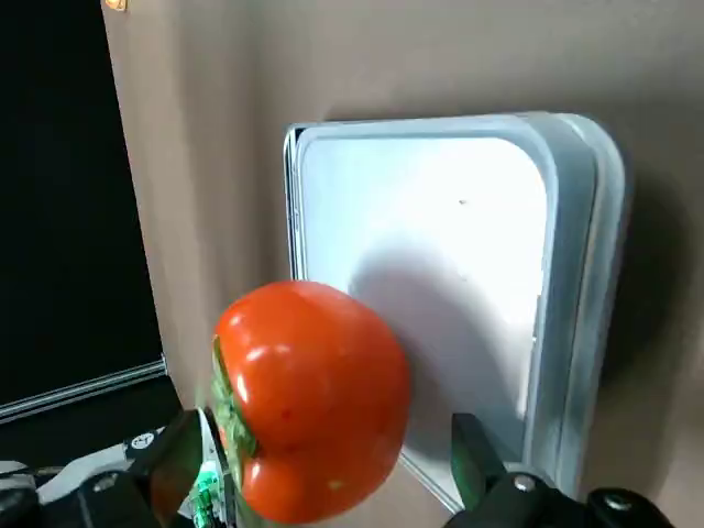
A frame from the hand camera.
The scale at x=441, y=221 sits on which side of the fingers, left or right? right
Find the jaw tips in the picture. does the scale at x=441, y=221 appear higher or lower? higher
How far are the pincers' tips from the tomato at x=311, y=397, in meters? 0.023
